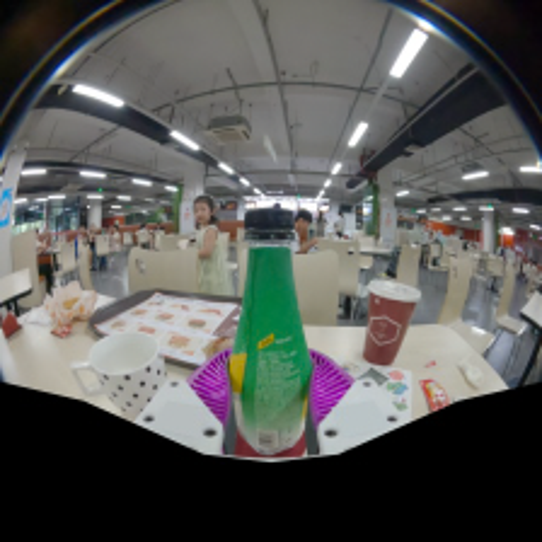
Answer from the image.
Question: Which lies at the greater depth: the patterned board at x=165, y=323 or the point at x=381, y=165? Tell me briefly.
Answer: Probably the point at x=381, y=165.

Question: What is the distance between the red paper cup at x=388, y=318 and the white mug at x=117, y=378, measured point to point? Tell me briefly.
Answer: Best guess: 0.33 m.

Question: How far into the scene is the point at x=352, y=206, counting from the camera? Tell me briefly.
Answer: Approximately 7.05 m.

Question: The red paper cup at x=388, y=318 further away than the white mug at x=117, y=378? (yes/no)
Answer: yes

